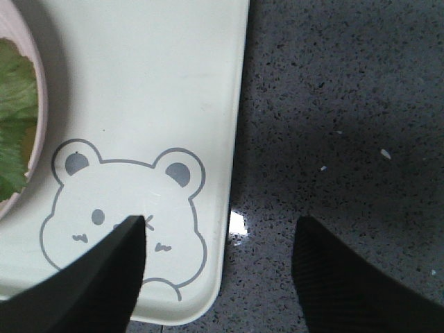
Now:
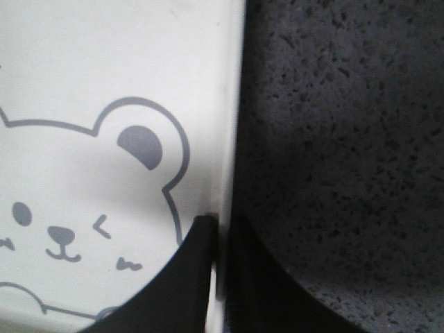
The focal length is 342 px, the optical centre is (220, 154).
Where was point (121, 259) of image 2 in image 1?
[158, 243]
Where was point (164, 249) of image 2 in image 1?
[186, 235]
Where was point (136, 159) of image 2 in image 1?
[173, 181]
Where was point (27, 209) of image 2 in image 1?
[102, 213]
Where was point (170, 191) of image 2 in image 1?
[192, 199]
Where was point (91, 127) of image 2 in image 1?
[151, 164]
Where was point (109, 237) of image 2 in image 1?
[153, 229]
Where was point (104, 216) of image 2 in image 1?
[151, 216]
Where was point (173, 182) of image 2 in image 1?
[194, 194]
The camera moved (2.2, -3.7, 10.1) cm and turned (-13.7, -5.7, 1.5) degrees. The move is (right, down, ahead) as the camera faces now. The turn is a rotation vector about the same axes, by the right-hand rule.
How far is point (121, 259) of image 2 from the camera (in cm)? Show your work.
Match in image 1: (158, 243)
Lens distortion: small
With the camera's turn undone = (158, 243) rotated by (13.7, 5.7, -1.5) degrees = (195, 160)
Disparity in y = 160 − 259 = -99 px
Pixels from centre = 160 − 154 = 6 px
Depth = (focal length × move down − pixels from centre × move ahead) / disparity = (342 × (-3.7) − 6 × 10.1) / (-99) = (-1265.4 − 60.6) / (-99) = -1326 / (-99) = 13.4 cm
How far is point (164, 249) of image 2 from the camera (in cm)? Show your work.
Match in image 1: (186, 235)
Lens distortion: small
With the camera's turn undone = (186, 235) rotated by (13.7, 5.7, -1.5) degrees = (222, 152)
Disparity in y = 152 − 249 = -97 px
Pixels from centre = 152 − 154 = -2 px
Depth = (focal length × move down − pixels from centre × move ahead) / disparity = (342 × (-3.7) − (-2) × 10.1) / (-97) = (-1265.4 − (-20.2)) / (-97) = -1245.2 / (-97) = 12.8 cm
